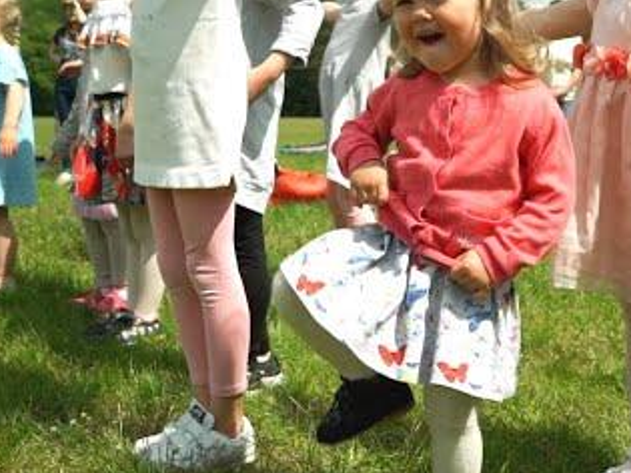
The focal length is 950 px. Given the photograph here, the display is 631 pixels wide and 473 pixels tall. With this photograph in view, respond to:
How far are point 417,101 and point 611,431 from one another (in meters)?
1.58

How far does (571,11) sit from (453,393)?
136 cm

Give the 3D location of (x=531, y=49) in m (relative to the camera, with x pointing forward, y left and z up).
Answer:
(2.40, -0.56, 0.48)

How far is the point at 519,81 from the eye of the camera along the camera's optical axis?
93.9 inches

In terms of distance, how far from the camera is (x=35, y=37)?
56105 mm

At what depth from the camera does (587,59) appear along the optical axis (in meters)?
2.77

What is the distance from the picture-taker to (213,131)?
9.24 ft

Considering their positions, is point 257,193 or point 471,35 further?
point 257,193

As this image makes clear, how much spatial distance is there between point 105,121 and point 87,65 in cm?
38

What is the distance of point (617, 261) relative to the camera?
2.72m

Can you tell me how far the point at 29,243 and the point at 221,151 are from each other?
4.61 meters

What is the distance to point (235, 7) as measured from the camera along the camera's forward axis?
9.38ft

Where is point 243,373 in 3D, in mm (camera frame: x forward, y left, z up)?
(3013, 218, -419)

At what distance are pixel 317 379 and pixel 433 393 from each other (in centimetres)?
152

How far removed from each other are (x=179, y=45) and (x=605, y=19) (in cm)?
127

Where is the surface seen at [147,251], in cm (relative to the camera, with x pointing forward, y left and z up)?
(468, 80, -7)

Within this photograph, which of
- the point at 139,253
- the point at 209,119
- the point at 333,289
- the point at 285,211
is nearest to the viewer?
the point at 333,289

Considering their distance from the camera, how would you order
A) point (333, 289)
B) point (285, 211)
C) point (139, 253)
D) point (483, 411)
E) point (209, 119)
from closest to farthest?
point (333, 289) → point (209, 119) → point (483, 411) → point (139, 253) → point (285, 211)

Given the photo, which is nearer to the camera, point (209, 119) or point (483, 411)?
point (209, 119)

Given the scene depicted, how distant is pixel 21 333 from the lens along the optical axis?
15.0ft

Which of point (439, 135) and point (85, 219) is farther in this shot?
point (85, 219)

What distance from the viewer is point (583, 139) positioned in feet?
9.07

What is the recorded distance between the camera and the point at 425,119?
2.39 meters
